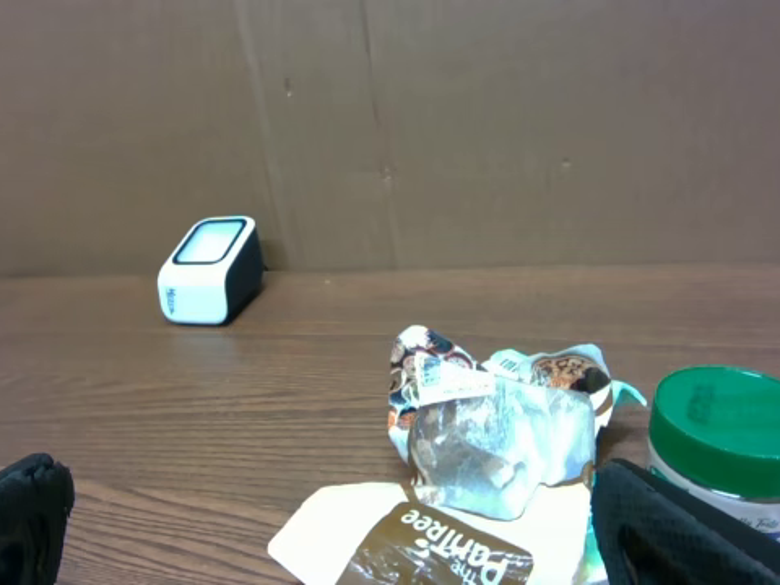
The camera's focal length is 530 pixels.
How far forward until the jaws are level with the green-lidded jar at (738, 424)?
11.2 cm
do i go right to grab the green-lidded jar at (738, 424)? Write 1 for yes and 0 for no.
1
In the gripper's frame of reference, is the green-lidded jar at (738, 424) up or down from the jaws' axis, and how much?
7.7 cm down
